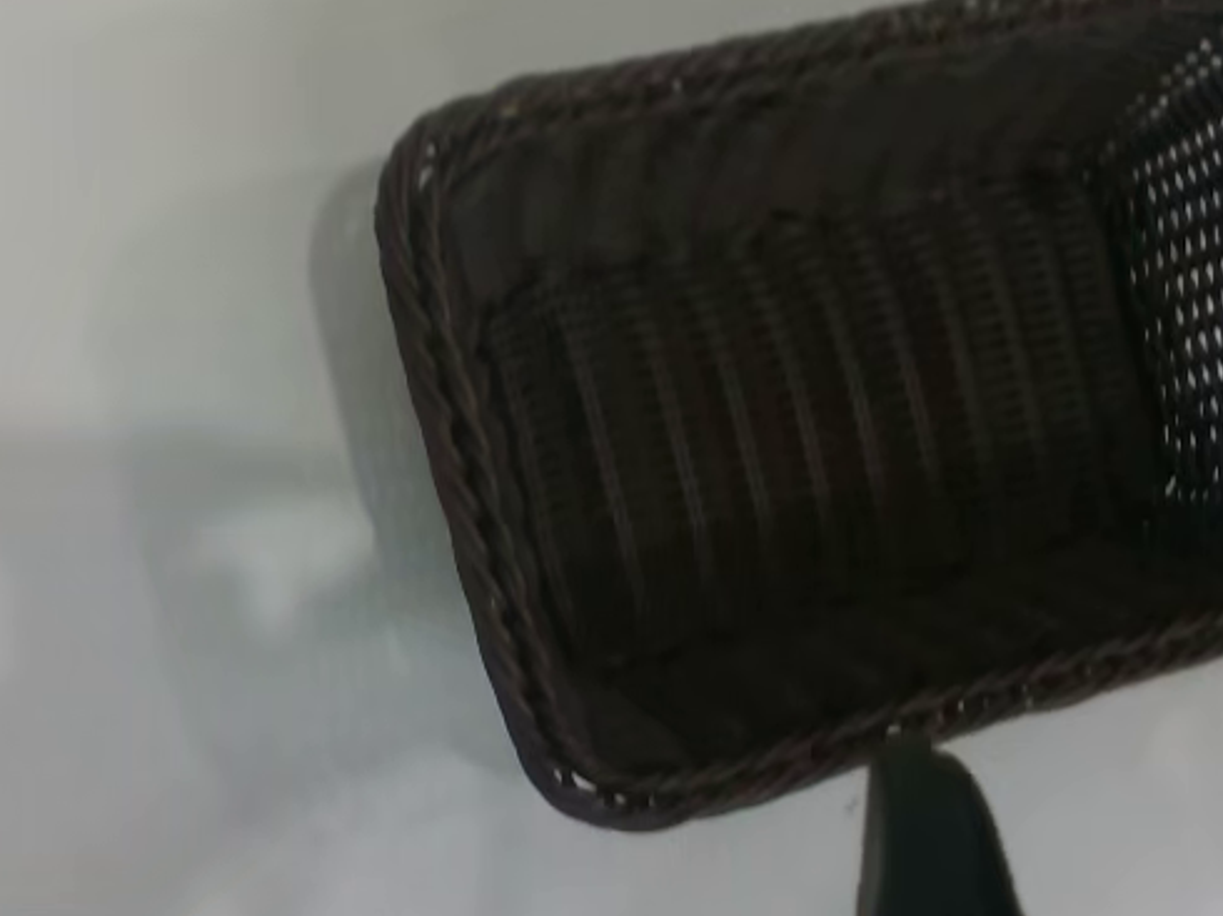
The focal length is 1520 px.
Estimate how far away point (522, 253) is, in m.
0.463
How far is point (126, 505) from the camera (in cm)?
45.9
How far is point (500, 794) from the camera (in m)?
0.487
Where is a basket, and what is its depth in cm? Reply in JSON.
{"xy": [919, 368], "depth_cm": 51.1}
